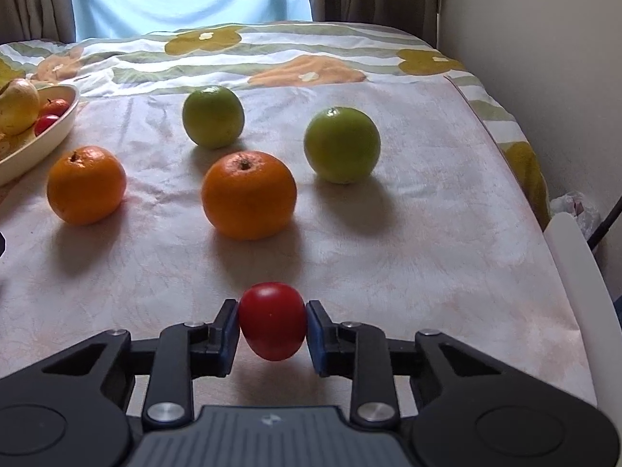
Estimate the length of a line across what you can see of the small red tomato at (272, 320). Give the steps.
Physical size ≈ 3.1 cm
Edge pixels: (272, 282), (272, 361)
Size in the image = 361 − 282 = 79 px
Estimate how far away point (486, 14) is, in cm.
84.4
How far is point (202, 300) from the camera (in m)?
0.194
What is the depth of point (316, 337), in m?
0.111
